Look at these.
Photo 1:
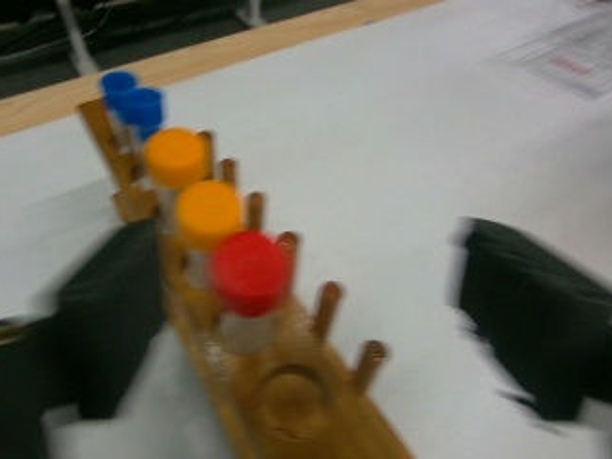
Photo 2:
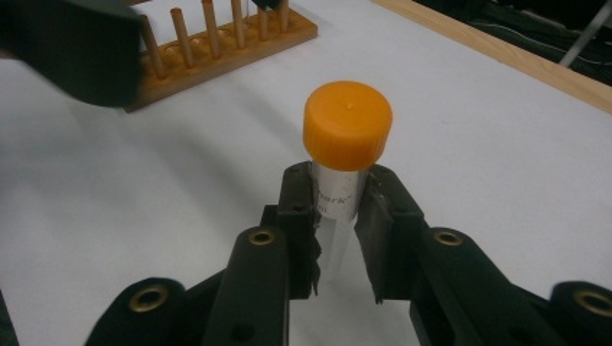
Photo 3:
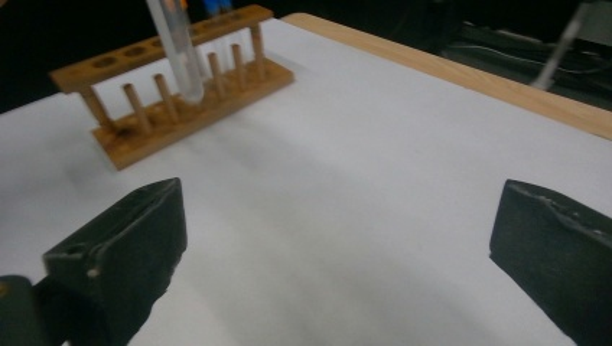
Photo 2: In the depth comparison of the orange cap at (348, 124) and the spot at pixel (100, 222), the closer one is the orange cap at (348, 124).
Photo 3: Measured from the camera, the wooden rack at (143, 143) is 32.2 centimetres away.
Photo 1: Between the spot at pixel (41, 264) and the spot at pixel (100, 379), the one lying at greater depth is the spot at pixel (41, 264).
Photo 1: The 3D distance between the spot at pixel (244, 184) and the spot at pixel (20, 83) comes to 159.7 centimetres.
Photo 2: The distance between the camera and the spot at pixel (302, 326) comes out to 18.8 centimetres.
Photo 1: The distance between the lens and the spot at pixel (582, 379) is 6.5 centimetres.
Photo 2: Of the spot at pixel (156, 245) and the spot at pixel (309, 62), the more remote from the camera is the spot at pixel (309, 62).
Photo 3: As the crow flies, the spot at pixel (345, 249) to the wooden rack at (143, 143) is 23.0 centimetres.
